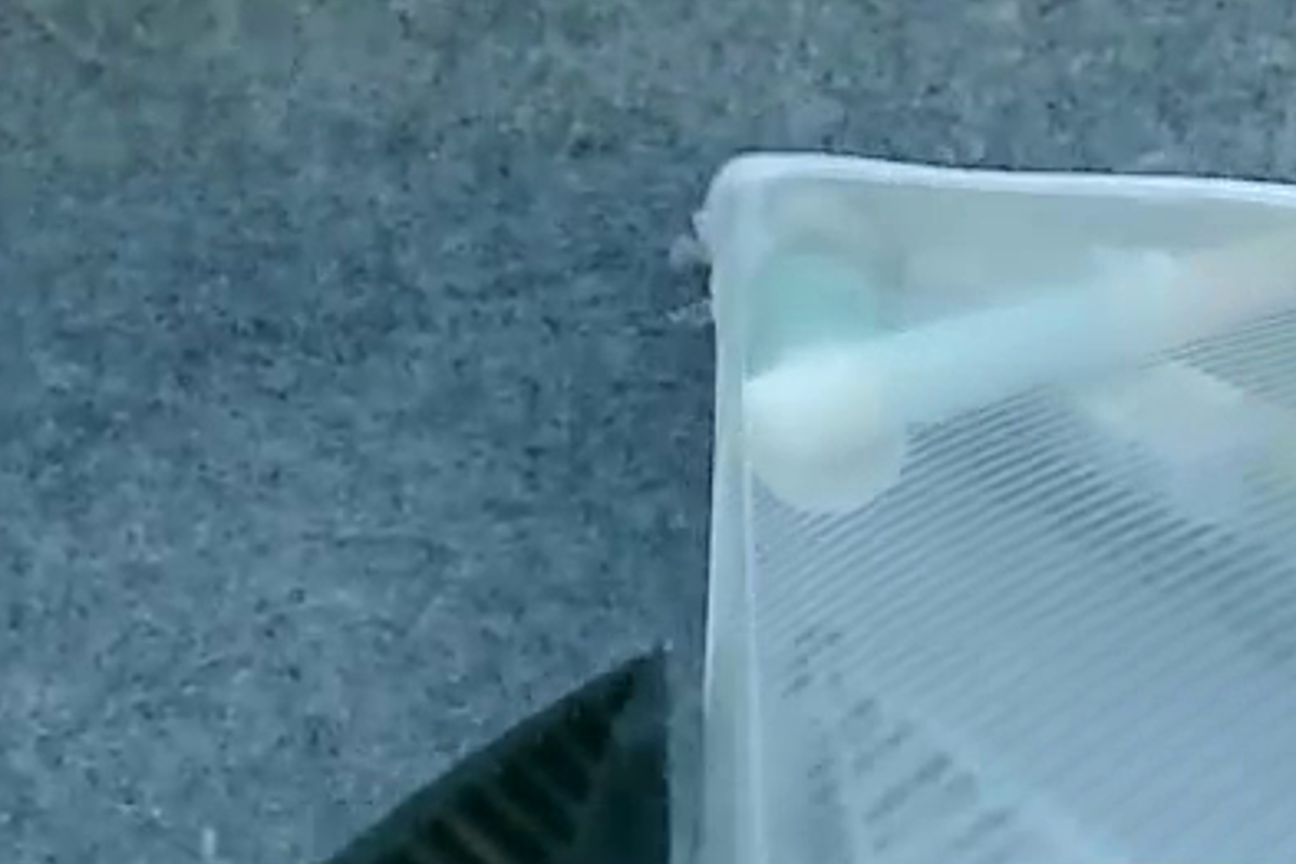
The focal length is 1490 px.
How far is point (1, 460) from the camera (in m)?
0.275
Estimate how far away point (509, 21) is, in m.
0.278
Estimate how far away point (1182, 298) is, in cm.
26.8
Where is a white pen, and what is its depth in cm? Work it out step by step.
Position in the image: (984, 357)
Endpoints: (750, 464), (1230, 244)
Span in the image = sqrt((1230 - 750)**2 + (464 - 244)**2) = 528 px
Physical span ~ 9.7 cm
Distance = focal length * physical span / span in the image = 1490 * 9.7 / 528 = 27.4 cm
